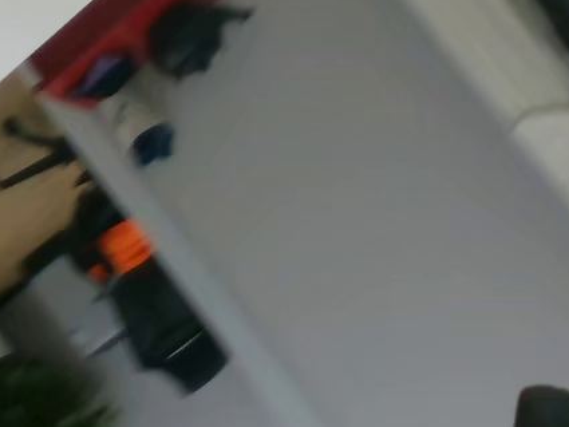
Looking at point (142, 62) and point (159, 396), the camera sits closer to point (142, 62).
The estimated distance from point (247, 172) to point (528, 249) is 1.6 ft.
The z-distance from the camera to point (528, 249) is 4.5 ft.
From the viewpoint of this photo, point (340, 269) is 4.7 ft away.
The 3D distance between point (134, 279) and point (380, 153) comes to 6.8 ft.
